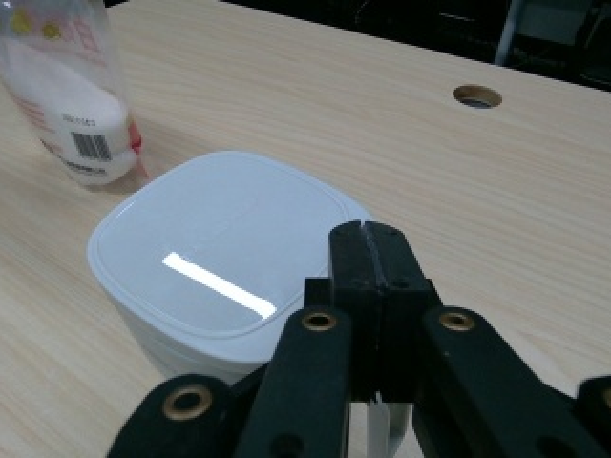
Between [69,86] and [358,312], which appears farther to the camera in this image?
[69,86]

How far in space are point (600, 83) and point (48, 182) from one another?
3.567 feet

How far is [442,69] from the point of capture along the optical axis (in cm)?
46.2

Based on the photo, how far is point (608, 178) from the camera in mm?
323

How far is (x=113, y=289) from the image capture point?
0.479 ft

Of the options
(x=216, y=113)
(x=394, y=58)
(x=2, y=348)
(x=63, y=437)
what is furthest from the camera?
(x=394, y=58)

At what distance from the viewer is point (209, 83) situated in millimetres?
448

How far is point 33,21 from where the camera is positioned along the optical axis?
0.243 m

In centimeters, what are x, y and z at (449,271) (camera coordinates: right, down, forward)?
(9.3, 2.8, 26.3)

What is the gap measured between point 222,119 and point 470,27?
6.153ft

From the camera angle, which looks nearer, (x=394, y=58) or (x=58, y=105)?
(x=58, y=105)

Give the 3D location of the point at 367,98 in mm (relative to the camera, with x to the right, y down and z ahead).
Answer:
(63, -133, 419)

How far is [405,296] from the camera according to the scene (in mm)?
78

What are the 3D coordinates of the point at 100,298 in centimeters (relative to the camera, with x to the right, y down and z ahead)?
(-12.4, 4.2, 25.7)

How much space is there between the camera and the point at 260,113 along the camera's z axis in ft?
1.321

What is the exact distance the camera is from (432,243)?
11.02 inches

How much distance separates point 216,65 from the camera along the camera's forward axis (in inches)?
18.76

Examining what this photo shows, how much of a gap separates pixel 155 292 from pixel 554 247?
0.846 feet

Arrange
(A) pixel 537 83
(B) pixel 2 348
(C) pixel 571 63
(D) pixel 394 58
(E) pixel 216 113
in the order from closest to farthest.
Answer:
(B) pixel 2 348 → (E) pixel 216 113 → (A) pixel 537 83 → (D) pixel 394 58 → (C) pixel 571 63

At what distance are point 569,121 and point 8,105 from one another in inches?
21.64

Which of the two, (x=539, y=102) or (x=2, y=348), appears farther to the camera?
(x=539, y=102)

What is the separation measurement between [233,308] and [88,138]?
0.690ft

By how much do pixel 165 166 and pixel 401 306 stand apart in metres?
0.307
